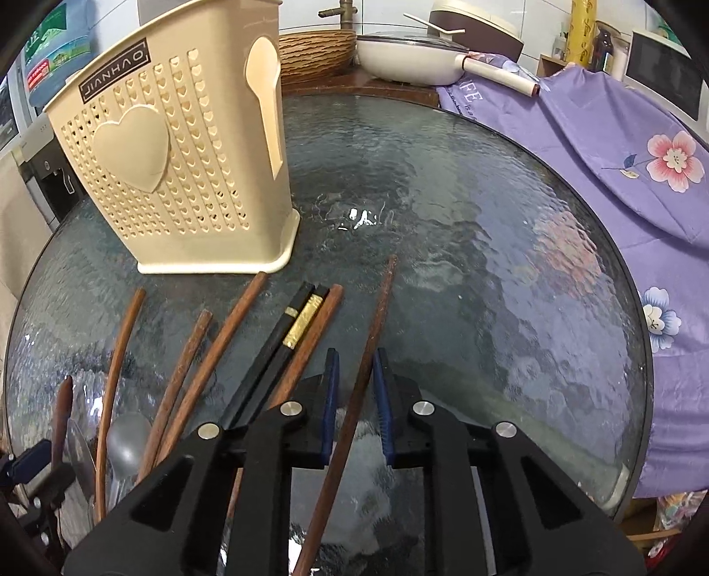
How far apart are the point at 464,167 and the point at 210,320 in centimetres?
27.3

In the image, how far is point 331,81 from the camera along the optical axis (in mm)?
527

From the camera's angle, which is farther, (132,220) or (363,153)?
(363,153)

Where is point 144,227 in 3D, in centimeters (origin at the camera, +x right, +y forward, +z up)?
(-13.7, 13.5, 3.7)

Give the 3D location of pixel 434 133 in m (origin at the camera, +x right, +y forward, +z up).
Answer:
(0.107, 0.313, 0.203)

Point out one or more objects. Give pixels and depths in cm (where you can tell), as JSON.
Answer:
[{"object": "round textured glass table", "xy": [487, 266]}, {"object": "long reddish-brown wooden chopstick", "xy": [363, 367], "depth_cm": 13.1}]

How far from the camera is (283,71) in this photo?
0.486 metres

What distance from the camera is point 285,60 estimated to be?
0.459m

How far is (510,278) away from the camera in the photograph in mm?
164

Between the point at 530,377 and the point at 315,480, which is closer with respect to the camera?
the point at 315,480

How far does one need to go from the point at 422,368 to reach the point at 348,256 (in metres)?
0.085

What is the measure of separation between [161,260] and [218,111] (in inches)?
5.04

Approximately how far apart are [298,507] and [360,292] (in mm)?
120

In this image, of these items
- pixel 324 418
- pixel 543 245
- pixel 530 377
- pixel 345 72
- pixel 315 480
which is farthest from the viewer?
pixel 345 72

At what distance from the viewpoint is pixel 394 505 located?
9.0cm

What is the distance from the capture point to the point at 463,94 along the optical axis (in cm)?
47.9

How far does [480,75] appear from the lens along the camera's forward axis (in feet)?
1.372

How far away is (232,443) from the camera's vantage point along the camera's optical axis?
62 mm
